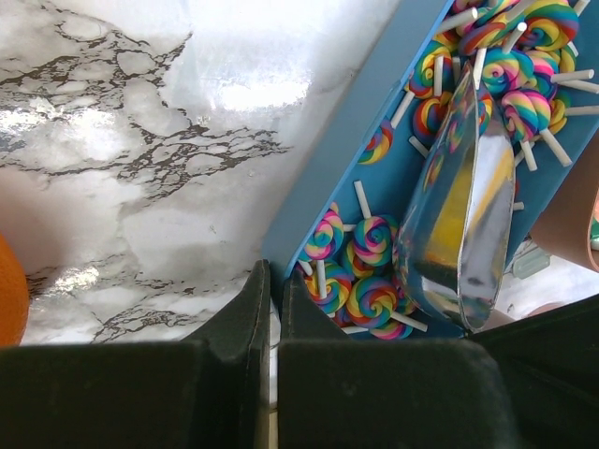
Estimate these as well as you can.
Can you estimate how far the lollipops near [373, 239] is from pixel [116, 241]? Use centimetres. 11.1 centimetres
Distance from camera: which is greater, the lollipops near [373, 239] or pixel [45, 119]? That would be the lollipops near [373, 239].
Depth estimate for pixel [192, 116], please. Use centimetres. That's 14.6 centimetres.
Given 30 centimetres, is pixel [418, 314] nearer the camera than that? Yes
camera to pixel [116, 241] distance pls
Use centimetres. Around 15.0 centimetres.
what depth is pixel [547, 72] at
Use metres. Approximately 0.171 metres.
